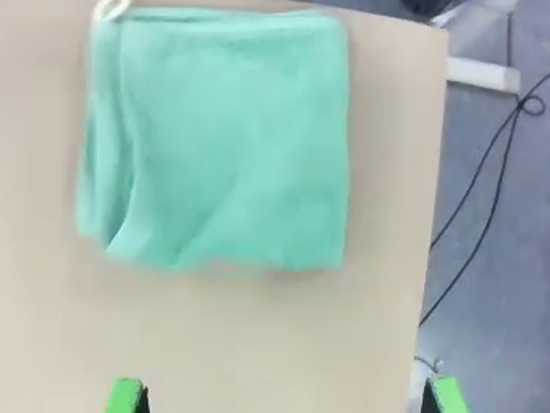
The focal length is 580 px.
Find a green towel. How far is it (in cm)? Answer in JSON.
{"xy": [217, 134], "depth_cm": 36.4}
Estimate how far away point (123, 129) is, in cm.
36.0
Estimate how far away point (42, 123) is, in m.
0.39
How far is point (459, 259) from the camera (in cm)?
134.3
